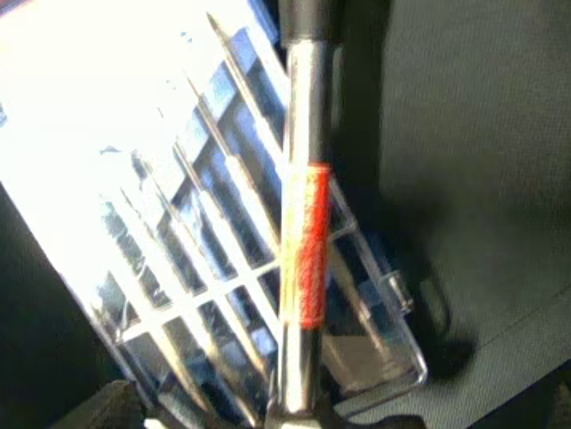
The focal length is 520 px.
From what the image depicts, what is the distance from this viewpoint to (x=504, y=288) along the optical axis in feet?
0.457

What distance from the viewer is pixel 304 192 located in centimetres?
10.8

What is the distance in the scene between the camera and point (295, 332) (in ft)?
0.363

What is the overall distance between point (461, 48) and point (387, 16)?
0.78 inches

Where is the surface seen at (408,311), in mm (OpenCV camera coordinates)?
(34, 27, 141)

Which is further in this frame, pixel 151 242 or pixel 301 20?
pixel 151 242

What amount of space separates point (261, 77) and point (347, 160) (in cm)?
3.1

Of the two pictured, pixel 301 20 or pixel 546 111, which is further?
pixel 546 111

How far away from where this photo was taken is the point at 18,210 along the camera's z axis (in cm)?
14.2

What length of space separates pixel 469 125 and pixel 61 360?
0.430ft

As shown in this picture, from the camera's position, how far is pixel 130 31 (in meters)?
0.123

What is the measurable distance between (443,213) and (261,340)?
0.189 feet

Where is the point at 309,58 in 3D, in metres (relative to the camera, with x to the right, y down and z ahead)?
(0.005, -0.031, 0.105)

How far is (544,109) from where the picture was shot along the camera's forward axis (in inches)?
5.10

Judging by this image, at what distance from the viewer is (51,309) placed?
0.485ft

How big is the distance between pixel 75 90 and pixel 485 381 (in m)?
0.134

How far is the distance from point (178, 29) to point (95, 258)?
59 millimetres

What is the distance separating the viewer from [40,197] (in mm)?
129

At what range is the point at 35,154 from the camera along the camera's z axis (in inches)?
5.02

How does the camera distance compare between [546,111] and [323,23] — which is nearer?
[323,23]

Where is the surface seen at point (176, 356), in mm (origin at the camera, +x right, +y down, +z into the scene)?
(-28, 36, 132)
